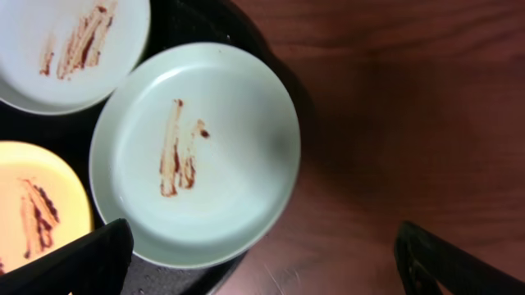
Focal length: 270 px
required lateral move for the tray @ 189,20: Left
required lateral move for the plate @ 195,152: Left
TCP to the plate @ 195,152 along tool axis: 13 centimetres
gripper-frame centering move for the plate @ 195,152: 6 centimetres left; 3 centimetres down
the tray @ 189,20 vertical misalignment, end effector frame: 8 centimetres up
